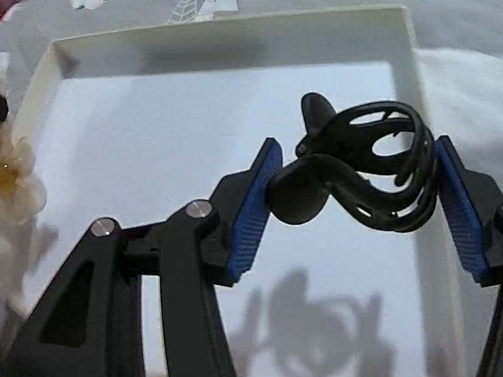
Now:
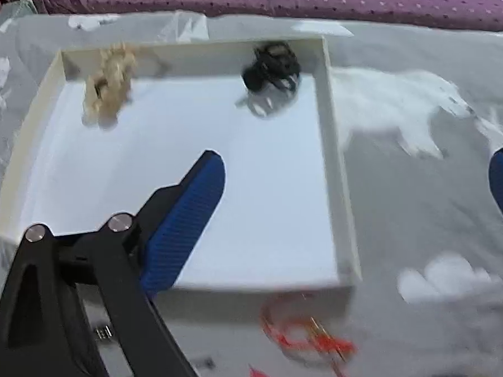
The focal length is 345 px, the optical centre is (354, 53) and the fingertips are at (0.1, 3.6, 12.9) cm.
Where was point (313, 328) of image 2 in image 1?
out of view
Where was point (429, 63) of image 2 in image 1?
out of view
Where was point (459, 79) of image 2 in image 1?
out of view
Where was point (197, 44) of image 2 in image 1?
[224, 20]
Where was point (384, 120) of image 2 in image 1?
[492, 128]
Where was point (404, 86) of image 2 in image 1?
out of view
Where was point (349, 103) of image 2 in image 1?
[444, 103]
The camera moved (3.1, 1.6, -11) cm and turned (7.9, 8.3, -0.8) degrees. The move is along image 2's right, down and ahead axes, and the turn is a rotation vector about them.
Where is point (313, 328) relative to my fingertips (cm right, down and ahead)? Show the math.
Match in image 1: out of view, so can't triangulate
Estimated depth ≈ 18.1 cm
Right of the camera ≈ -2.8 cm
Down from the camera ≈ 19.1 cm
From the fingertips = (right, down, depth) - fingertips = (-2.8, 19.1, 18.1) - (0.1, 3.6, 12.9) = (-2.9, 15.5, 5.2) cm
Would the fingertips close on that exact spot? no
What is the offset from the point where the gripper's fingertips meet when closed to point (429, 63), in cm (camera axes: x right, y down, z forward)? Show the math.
Match in image 1: out of view, so can't triangulate
Estimated depth ≈ 38.2 cm
Right of the camera = (x - centre x) * depth / focal length = (429 - 354) * 38.2 / 345 = 8.3 cm
Down from the camera = (y - centre y) * depth / focal length = (63 - 53) * 38.2 / 345 = 1.1 cm
From the fingertips = (right, down, depth) - fingertips = (8.3, 1.1, 38.2) - (0.1, 3.6, 12.9) = (8.2, -2.5, 25.3) cm
Would the fingertips close on that exact spot? no
